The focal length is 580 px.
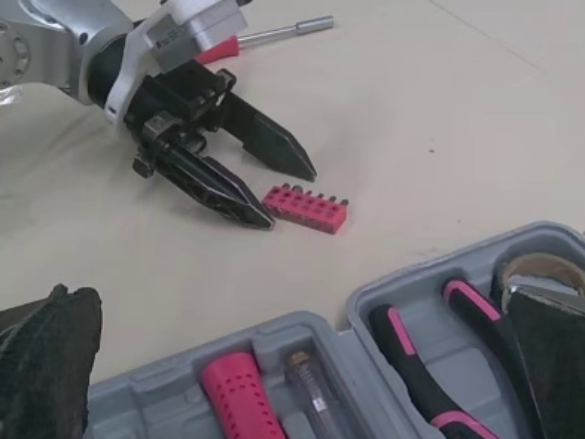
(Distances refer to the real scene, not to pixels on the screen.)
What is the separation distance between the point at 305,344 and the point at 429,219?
0.113 m

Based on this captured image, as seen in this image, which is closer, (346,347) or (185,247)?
(346,347)

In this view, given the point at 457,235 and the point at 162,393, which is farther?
the point at 457,235

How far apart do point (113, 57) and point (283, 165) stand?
0.119 m

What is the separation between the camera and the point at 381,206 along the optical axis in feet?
1.093

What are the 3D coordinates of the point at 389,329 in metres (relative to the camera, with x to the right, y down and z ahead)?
(0.041, 0.047, 0.247)

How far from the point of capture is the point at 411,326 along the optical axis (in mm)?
257

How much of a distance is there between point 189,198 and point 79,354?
0.886 feet

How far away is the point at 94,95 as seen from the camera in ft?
1.171

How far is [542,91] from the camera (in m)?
0.406

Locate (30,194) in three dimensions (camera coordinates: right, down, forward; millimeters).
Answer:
(-172, -17, 375)

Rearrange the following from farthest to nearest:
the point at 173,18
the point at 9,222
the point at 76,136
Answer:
the point at 76,136, the point at 9,222, the point at 173,18

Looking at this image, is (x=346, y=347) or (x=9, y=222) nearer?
(x=346, y=347)

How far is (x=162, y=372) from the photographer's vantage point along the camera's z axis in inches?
9.50

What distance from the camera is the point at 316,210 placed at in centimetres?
32.6

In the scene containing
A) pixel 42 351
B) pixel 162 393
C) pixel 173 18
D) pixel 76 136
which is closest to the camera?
pixel 42 351

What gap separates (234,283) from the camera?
11.78 inches

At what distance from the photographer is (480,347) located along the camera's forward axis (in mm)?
246

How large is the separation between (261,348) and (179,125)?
146 mm

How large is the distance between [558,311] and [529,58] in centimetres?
40.2

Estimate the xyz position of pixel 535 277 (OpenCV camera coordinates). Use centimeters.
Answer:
(11.2, 2.7, 27.3)

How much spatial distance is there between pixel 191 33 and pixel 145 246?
0.385 feet

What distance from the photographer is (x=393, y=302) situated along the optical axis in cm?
26.5
